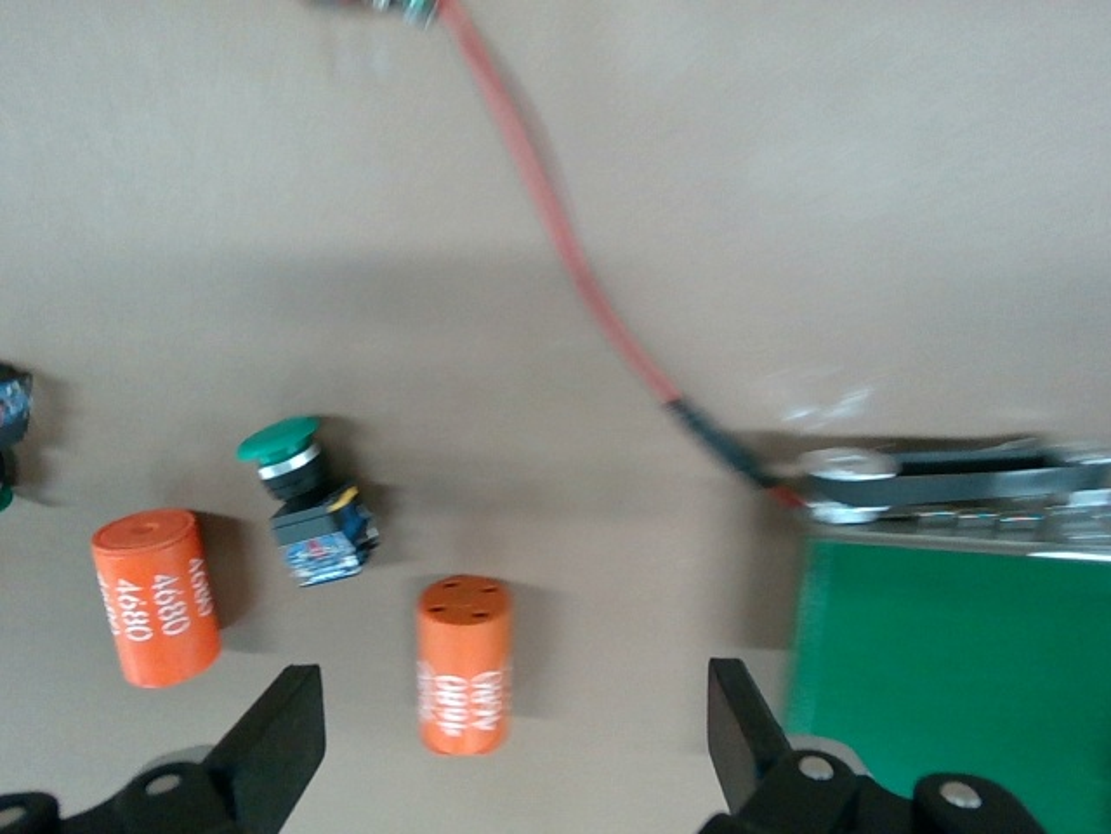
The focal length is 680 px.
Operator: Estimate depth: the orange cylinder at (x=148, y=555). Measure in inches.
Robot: 12.7in
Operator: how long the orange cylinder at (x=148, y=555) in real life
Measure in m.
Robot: 0.090m
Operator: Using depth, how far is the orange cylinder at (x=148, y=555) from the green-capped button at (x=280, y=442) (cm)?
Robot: 9.0cm
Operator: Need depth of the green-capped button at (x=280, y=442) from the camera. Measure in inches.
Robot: 12.1in
